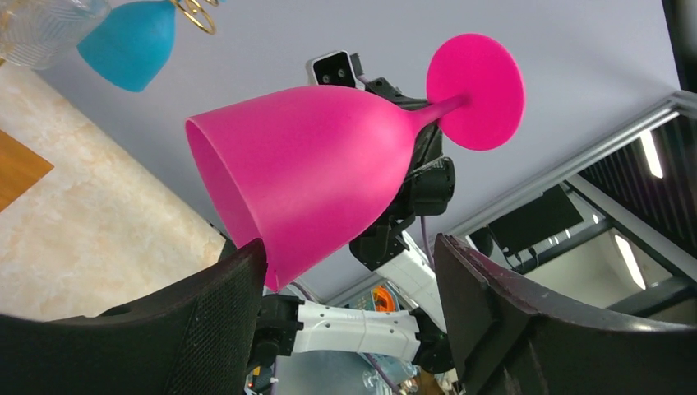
Let me know the depth of the spot at (80, 237). Tell me briefly.
Answer: 483 mm.
How far is it from the spot at (454, 123) over to the spot at (399, 330)? Tell me briefly.
Answer: ~403 mm
Which has the larger depth value, the spot at (446, 225) or the spot at (680, 273)? Tell me briefly.
Answer: The spot at (680, 273) is further away.
Of the spot at (399, 330) and the spot at (454, 123), which has the smaller depth? Tell me briefly.
Answer: Going with the spot at (454, 123).
Tell me how far into the scene the spot at (385, 369) sits, measured from the camera. Tell me briefly.
Answer: The camera is 853 mm from the spot at (385, 369).
Is the spot at (341, 82) in excess of 170 mm from the lens? True or false?
Answer: True.
Kindly provide the distance between the spot at (80, 237) and the spot at (341, 82). Tell me briefly.
Answer: Straight line: 419 mm.
What's the distance between the spot at (446, 225) and the spot at (680, 273)? Tell me briefly.
Answer: About 3731 mm apart.
